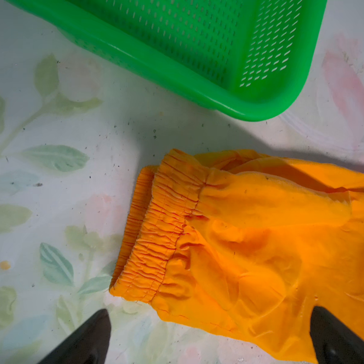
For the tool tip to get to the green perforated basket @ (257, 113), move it 44 millimetres to the right, 70 millimetres up and 127 millimetres forward.
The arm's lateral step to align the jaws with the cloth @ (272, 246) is 85 millimetres to the right.
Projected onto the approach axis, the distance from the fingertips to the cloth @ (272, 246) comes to 150 millimetres.
